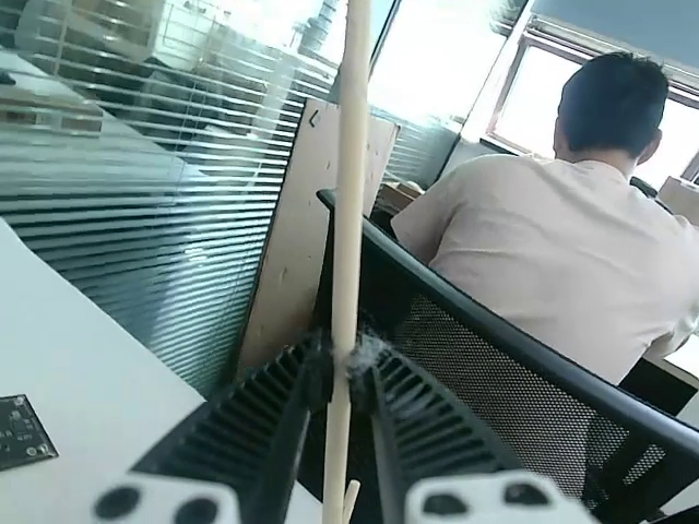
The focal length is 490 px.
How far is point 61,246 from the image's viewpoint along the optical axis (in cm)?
77.5

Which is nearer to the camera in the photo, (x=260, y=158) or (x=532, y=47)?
(x=260, y=158)

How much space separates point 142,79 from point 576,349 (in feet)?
2.459

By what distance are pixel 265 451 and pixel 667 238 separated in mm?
759

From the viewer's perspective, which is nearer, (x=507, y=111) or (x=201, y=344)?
(x=201, y=344)

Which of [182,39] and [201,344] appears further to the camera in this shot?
[201,344]

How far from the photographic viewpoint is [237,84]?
88.5 cm

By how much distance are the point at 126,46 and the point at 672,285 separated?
2.755ft

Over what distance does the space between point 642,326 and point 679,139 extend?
1.583 m

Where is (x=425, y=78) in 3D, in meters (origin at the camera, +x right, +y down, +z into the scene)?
(0.216, -0.468, 1.313)

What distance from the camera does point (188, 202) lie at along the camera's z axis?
925 millimetres

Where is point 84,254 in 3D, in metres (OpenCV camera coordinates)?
(-0.422, 0.000, 0.812)

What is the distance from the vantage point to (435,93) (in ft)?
4.589

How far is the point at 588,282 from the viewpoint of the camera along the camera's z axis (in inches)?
27.23

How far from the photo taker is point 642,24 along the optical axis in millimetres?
1834

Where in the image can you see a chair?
(513, 360)

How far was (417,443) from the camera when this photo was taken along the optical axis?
3.52 inches

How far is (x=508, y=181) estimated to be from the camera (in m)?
0.740
